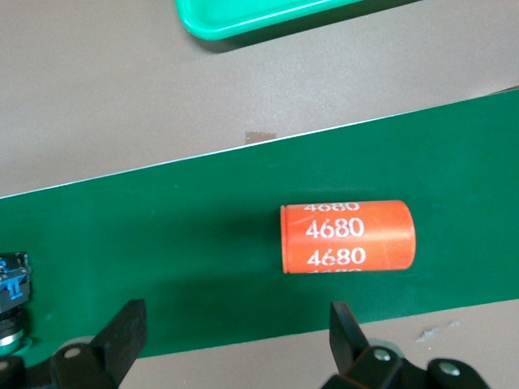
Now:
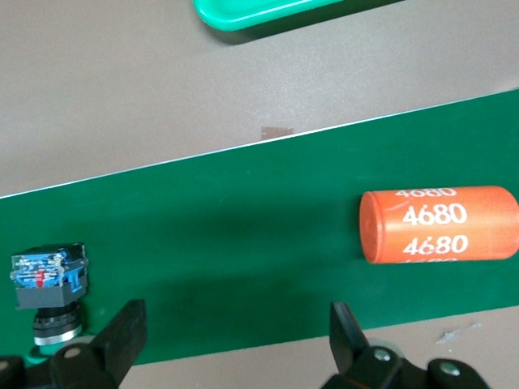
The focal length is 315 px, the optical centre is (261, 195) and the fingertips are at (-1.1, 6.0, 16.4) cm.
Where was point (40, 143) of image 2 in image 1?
[32, 147]
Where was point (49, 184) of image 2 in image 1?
[42, 186]
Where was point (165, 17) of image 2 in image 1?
[153, 26]
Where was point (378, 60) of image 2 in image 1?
[357, 68]
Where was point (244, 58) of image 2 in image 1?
[228, 66]
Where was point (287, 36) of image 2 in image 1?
[270, 45]
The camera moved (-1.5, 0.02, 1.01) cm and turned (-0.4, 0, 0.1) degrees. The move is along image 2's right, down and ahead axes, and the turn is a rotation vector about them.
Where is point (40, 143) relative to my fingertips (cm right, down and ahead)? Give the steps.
In image 1: (32, 147)
Lens distortion: small
Corrected for the turn = (32, 147) rotated by (0.4, 0, -0.1) degrees = (32, 145)
Parallax in x = 32 - 40 = -8 px, too small to triangulate
Estimated depth ≈ 29.6 cm
Right of the camera ≈ -21.1 cm
Down from the camera ≈ -5.0 cm
From the fingertips = (right, down, depth) - fingertips = (-21.1, -5.0, 29.6) - (-1.1, 6.0, 16.4) = (-20.0, -11.0, 13.2) cm
Between the fingers? no
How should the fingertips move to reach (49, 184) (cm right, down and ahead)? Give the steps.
In image 1: (42, 186)
Lens distortion: small
Corrected for the turn = (42, 186) rotated by (0.4, 0, -0.1) degrees = (42, 184)
Parallax in x = 42 - 49 = -7 px, too small to triangulate
Estimated depth ≈ 30.1 cm
Right of the camera ≈ -20.5 cm
Down from the camera ≈ -1.1 cm
From the fingertips = (right, down, depth) - fingertips = (-20.5, -1.1, 30.1) - (-1.1, 6.0, 16.4) = (-19.4, -7.1, 13.7) cm
Between the fingers? no
